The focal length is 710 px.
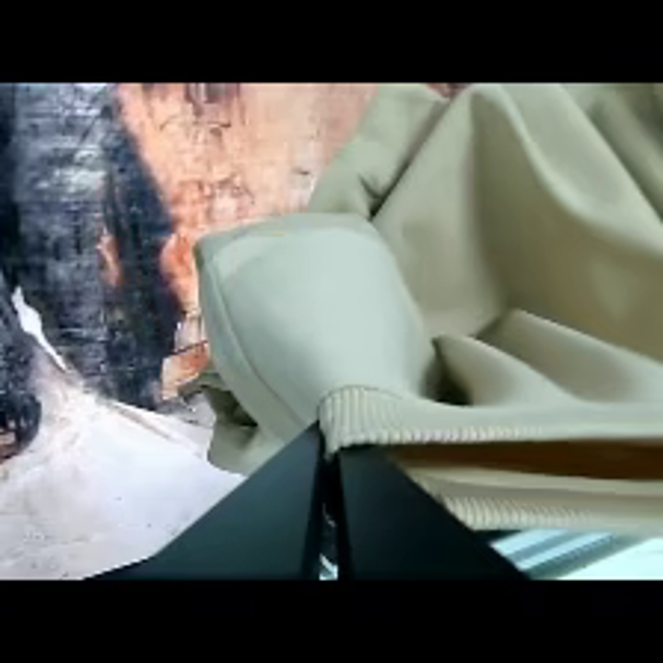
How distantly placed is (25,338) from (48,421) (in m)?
0.045

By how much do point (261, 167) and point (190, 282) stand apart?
7.5 centimetres

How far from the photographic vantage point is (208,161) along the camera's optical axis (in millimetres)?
382

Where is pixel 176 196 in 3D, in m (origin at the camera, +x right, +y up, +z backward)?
(-0.072, 0.078, -0.379)

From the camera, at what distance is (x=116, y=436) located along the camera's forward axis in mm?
386

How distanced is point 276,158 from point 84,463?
0.197 meters

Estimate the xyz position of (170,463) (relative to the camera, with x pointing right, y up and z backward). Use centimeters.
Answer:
(-7.9, -6.8, -40.0)

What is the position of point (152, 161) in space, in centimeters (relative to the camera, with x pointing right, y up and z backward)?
(-8.3, 9.5, -37.4)

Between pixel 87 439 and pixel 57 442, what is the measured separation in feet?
0.049

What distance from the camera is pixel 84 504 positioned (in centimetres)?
38.5

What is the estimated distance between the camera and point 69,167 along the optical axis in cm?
36.0

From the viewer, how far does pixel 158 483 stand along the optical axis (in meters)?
0.400

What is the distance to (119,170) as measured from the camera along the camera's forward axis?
1.210 feet

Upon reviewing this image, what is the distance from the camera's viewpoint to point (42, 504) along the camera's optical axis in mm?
378

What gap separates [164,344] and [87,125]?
0.119 meters

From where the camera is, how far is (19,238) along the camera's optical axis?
355 mm

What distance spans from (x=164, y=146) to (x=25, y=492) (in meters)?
0.196

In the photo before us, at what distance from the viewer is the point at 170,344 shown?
389 mm
